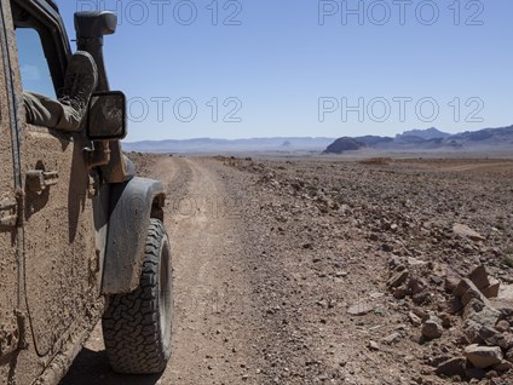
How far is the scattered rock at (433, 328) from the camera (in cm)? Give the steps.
Edge pixels: (421, 329), (443, 329)
Physical span ≈ 18.4 cm
Span in pixels = 443 - 421 = 22 px
Focal length ≈ 580 px
Distance = focal length · physical span / span in pixels = 580 · 18.4 / 22 = 485.1 cm
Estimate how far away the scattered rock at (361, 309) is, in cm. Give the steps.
Edge pixels: (347, 312), (372, 305)
Physical span ≈ 25.3 cm
Span in pixels = √((372 - 347)² + (312 - 305)²) = 26 px
Distance = focal length · physical span / span in pixels = 580 · 25.3 / 26 = 564.4 cm
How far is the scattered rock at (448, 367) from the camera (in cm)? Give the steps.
Edge pixels: (435, 369), (466, 365)
Physical span ≈ 22.6 cm
Span in pixels = √((466 - 435)² + (369 - 365)²) = 31 px
Distance = focal length · physical span / span in pixels = 580 · 22.6 / 31 = 422.8 cm
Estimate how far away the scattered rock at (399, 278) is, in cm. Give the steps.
Edge pixels: (388, 287), (408, 270)
Physical span ≈ 27.7 cm
Span in pixels = √((408 - 388)² + (287 - 270)²) = 26 px
Distance = focal length · physical span / span in pixels = 580 · 27.7 / 26 = 617.9 cm
